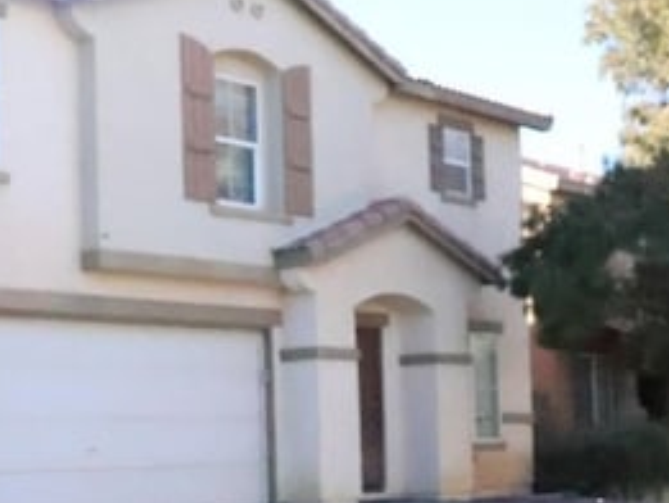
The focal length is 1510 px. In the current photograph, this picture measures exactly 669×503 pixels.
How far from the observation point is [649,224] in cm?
1688

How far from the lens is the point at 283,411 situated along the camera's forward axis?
56.9 ft

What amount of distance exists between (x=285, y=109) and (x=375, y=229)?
5.72 ft

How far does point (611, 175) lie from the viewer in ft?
58.0

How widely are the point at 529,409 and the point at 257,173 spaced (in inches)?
224

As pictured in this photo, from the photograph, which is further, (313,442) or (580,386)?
(580,386)

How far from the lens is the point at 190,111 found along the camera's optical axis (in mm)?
16471

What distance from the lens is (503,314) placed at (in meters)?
20.5

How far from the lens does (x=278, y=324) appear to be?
17434 mm

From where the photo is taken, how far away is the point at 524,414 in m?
20.6

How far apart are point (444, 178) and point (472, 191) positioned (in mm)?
697

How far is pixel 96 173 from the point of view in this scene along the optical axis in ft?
50.7

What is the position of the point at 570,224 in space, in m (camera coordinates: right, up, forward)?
(2.79, 0.32, 17.87)

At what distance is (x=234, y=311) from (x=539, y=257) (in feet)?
13.0

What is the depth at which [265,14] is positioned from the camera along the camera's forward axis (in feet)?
58.1

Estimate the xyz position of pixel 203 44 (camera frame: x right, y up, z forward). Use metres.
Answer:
(-1.42, 2.24, 16.79)

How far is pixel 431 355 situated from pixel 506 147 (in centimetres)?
440

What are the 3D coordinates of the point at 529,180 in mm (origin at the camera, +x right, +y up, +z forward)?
(3120, 1123, 24267)

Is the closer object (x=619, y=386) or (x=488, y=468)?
(x=488, y=468)

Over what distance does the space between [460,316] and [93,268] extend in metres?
5.70
